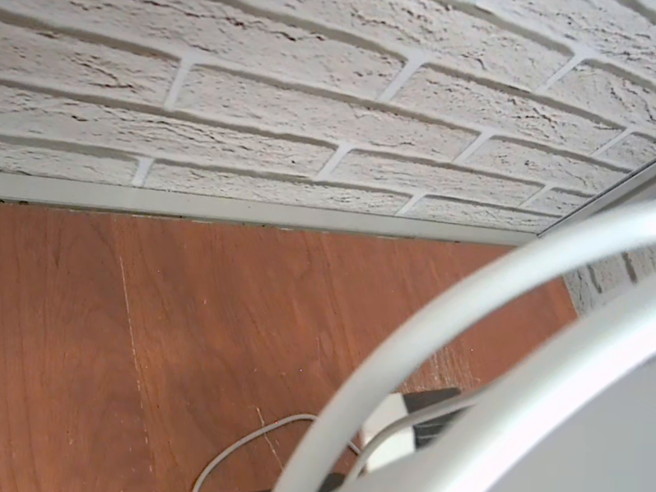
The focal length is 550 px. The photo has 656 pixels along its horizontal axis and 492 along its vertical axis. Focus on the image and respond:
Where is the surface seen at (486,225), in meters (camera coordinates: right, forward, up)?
(0.198, 0.769, 0.018)

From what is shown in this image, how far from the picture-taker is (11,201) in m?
0.40

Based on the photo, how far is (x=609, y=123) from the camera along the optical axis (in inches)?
25.25

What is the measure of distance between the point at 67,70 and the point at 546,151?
1.619 feet

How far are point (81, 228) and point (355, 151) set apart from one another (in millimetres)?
259

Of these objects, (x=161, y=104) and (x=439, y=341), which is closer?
(x=439, y=341)

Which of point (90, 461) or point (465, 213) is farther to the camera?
point (465, 213)

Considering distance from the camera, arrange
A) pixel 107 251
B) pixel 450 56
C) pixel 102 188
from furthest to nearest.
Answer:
pixel 450 56 > pixel 102 188 > pixel 107 251

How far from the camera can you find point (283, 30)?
40.6 cm

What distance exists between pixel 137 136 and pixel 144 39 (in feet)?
0.27

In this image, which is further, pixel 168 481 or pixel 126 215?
pixel 126 215

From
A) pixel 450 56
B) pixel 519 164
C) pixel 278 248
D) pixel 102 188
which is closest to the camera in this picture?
pixel 102 188

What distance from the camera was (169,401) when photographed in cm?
38.5

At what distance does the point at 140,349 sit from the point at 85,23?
19.9cm

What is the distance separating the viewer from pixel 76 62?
0.37m

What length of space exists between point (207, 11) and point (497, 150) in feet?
1.16

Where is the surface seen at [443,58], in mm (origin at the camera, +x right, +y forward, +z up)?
(85, 482, 131)

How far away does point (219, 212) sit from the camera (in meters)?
0.51

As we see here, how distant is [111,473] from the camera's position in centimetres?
33.7

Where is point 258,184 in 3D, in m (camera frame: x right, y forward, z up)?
(-0.068, 0.535, 0.050)

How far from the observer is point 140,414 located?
367 mm

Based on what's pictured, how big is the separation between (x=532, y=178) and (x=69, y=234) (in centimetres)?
51.7

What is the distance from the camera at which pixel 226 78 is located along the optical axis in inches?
16.63
